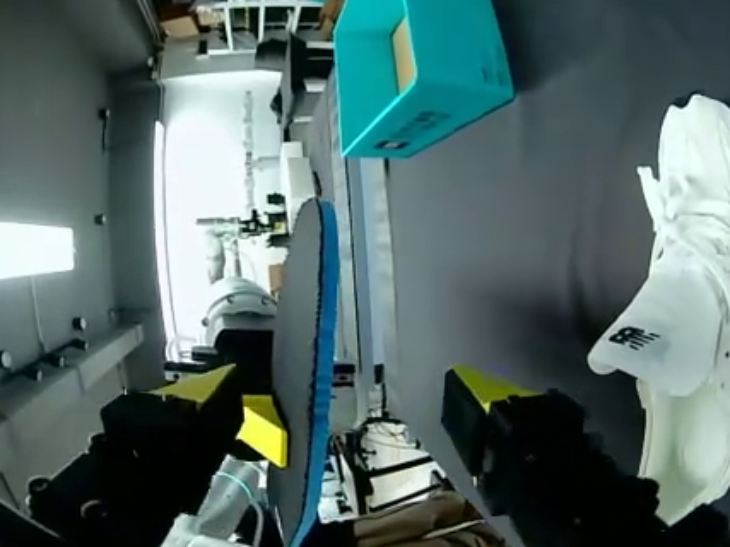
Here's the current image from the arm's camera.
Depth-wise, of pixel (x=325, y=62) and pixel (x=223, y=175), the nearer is pixel (x=325, y=62).
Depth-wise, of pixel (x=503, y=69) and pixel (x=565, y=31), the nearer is pixel (x=565, y=31).
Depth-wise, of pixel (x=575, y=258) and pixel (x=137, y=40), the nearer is pixel (x=575, y=258).
